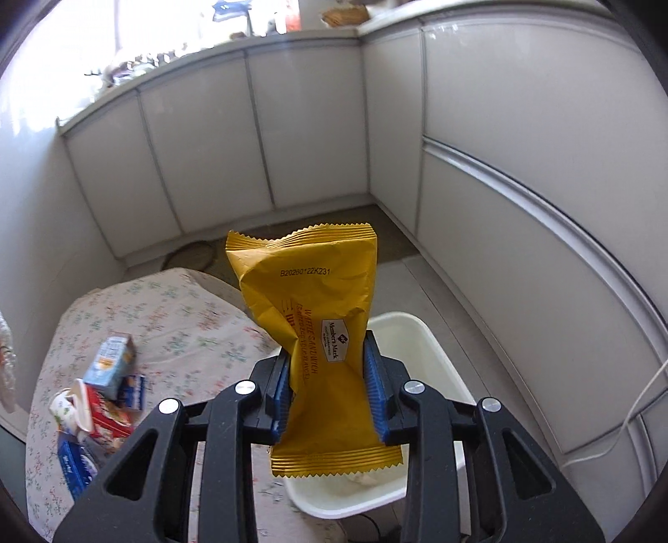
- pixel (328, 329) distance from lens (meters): 0.103
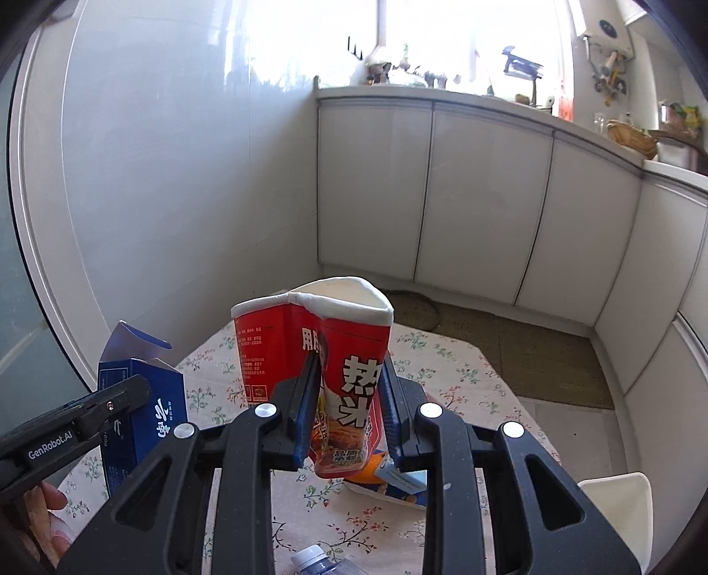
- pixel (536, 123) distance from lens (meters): 0.557
